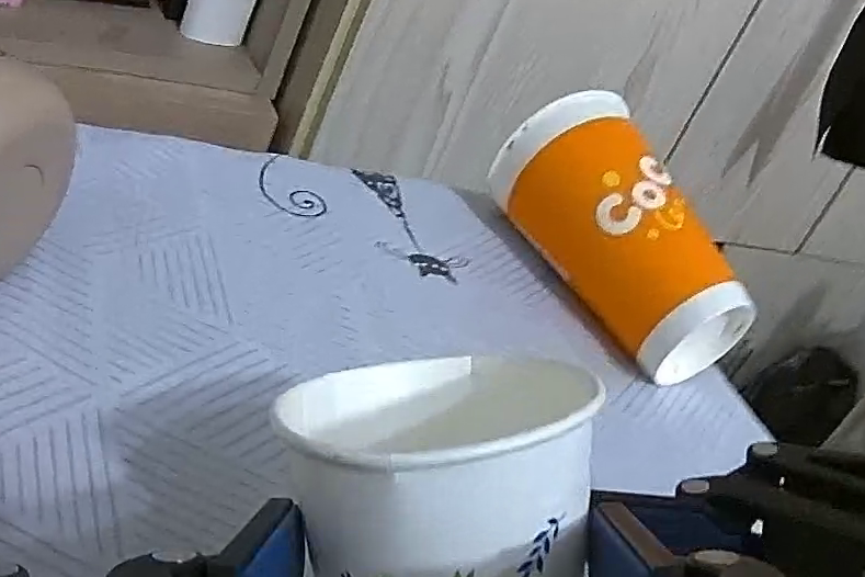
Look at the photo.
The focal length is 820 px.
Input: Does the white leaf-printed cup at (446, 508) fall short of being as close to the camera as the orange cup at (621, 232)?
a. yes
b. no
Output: b
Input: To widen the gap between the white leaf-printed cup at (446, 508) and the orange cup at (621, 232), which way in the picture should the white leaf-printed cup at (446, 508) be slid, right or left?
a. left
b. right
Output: a
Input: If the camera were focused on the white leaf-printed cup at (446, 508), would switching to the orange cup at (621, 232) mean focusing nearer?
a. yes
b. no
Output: b
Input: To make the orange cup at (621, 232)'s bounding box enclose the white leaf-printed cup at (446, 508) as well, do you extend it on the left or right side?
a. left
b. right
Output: a
